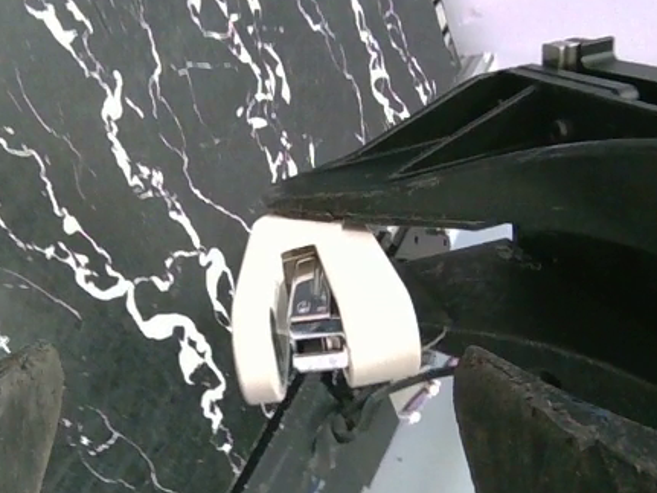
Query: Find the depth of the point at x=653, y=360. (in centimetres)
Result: Around 15.5 cm
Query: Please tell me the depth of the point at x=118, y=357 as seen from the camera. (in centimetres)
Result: Around 28.9 cm
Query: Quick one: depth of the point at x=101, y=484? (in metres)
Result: Around 0.281 m
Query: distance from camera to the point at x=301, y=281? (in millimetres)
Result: Around 170 mm
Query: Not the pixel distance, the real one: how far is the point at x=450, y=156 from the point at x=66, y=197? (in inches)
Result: Around 6.4 in
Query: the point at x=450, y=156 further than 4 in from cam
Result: Yep
